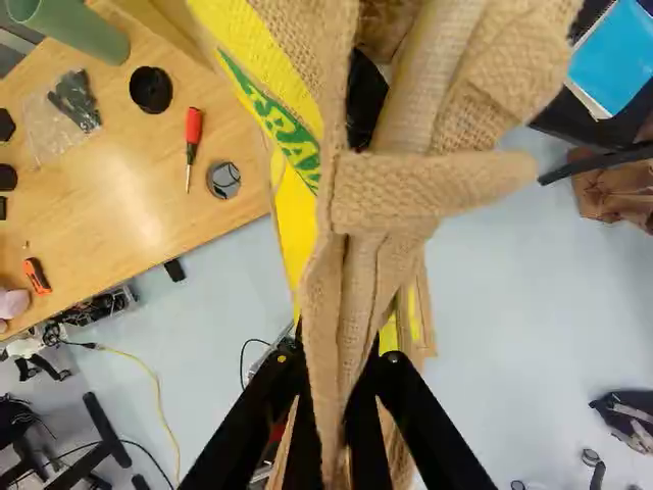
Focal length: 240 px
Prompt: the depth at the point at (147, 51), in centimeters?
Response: 48.4 centimeters

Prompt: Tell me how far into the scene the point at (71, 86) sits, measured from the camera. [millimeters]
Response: 515 millimeters

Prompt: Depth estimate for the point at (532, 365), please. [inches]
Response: 45.3 inches

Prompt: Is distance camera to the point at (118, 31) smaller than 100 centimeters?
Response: yes

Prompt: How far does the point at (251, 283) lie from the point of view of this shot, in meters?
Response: 1.317 meters

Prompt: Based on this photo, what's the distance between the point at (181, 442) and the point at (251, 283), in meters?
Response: 1.200 meters

